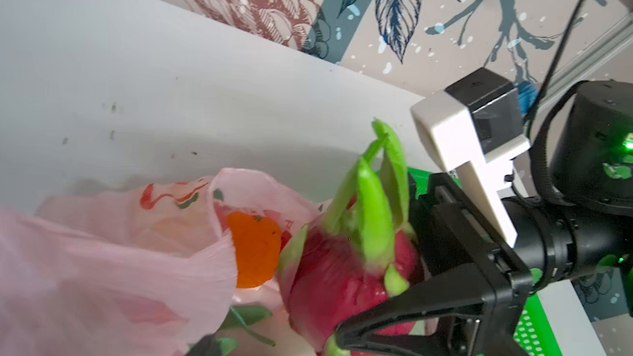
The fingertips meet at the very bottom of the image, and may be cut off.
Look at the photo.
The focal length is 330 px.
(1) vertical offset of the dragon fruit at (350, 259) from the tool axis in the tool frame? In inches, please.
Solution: You'd move 1.1in down.
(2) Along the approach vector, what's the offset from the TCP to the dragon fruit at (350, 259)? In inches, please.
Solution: 2.6in along the approach axis.
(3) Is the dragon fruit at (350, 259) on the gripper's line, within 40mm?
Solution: yep
